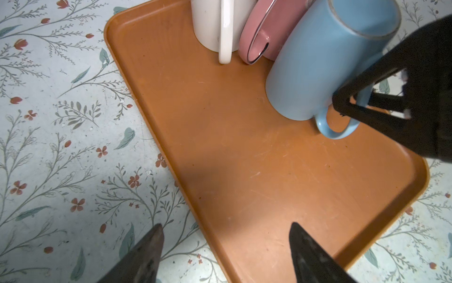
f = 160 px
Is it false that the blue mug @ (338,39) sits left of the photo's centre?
yes
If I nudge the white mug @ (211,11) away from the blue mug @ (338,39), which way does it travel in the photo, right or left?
left
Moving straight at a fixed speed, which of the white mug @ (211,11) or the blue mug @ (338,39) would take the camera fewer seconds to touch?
the blue mug
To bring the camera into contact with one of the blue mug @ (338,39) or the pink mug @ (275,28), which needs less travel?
the blue mug
